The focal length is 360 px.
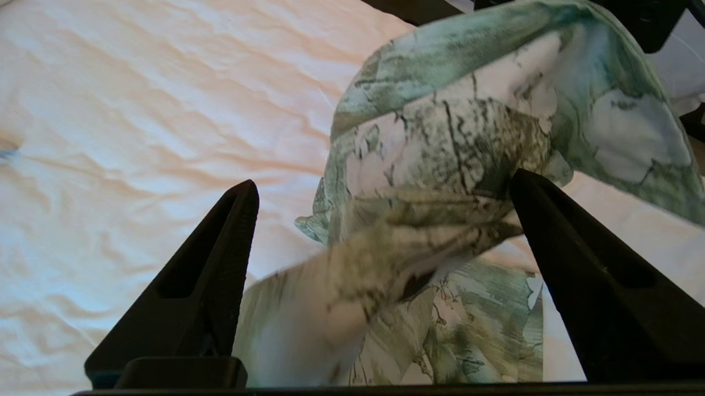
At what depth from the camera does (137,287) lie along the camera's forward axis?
14.49 inches

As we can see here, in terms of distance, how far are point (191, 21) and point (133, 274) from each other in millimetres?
363

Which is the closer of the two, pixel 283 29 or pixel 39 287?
pixel 39 287

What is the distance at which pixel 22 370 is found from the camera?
338mm

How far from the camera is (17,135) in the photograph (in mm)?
438

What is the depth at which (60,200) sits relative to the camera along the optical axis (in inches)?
15.97

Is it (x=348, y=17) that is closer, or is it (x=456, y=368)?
(x=456, y=368)

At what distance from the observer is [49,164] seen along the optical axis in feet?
1.391

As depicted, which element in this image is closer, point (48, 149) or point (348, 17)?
point (48, 149)

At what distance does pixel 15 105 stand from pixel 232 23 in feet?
0.986

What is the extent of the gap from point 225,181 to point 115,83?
0.210m

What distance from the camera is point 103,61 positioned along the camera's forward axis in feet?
1.558

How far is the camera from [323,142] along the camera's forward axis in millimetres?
462

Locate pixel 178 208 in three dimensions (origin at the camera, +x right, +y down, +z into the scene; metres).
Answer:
(-0.201, 0.007, 0.404)

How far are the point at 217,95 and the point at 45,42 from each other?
25.2cm

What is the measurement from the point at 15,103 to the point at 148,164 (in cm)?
20.7

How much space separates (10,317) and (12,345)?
0.097 ft

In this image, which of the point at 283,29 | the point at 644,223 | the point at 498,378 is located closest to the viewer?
the point at 498,378

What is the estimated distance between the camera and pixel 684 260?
0.392 m

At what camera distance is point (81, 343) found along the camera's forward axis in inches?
13.63

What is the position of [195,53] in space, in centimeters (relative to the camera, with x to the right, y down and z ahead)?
(-22.3, -20.9, 49.6)

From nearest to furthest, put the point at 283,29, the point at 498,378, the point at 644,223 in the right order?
the point at 498,378
the point at 644,223
the point at 283,29

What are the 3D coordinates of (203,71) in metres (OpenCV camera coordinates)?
(-0.209, -0.181, 0.490)
